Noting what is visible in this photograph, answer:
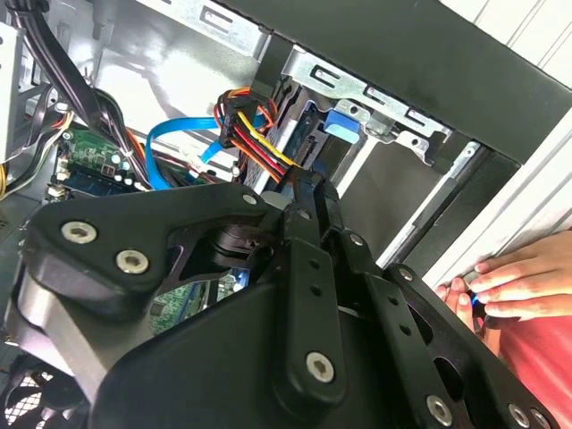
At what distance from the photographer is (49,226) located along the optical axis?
69 millimetres

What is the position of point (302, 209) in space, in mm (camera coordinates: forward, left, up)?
(131, -7, 1)

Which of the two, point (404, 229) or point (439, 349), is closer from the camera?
point (439, 349)

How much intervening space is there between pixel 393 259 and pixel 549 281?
0.288 m

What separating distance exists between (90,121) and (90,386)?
0.618 ft

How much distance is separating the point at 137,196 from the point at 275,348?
0.167 ft

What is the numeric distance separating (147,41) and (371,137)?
0.704 ft

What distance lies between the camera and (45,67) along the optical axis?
0.172m

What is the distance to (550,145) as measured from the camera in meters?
0.358

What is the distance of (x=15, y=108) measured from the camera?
6.06 inches

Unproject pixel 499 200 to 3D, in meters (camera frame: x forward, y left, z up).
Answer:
(0.391, -0.239, 0.013)

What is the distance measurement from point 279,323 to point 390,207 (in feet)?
0.599

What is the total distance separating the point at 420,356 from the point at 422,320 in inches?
1.30

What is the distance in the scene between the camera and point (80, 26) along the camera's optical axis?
22.3cm

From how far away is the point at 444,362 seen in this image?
3.99 inches

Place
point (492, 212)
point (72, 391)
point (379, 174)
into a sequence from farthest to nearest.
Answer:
point (492, 212), point (72, 391), point (379, 174)

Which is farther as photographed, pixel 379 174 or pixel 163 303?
pixel 163 303

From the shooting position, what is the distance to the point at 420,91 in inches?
5.75

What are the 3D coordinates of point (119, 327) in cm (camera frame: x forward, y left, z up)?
(6.9, 3.3, -2.3)

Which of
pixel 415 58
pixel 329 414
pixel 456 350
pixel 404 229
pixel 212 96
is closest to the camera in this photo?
pixel 329 414

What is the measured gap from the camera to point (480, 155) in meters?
0.167

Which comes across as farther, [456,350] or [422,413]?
[456,350]

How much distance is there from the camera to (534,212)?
1.323ft
